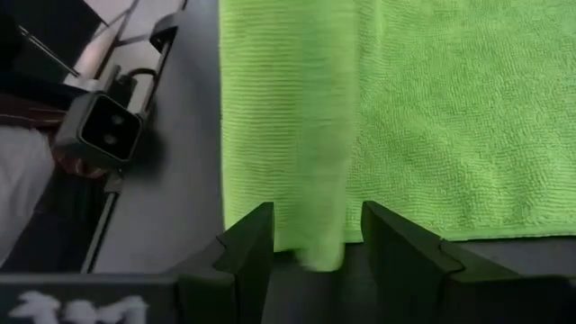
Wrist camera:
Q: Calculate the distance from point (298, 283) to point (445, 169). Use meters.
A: ~0.100m
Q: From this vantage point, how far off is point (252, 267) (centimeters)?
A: ~7.0cm
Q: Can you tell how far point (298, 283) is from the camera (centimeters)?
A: ~15.6cm
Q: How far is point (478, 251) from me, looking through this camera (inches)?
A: ~5.3in
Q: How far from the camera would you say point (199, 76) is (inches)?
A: ~10.4in
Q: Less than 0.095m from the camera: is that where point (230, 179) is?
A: no
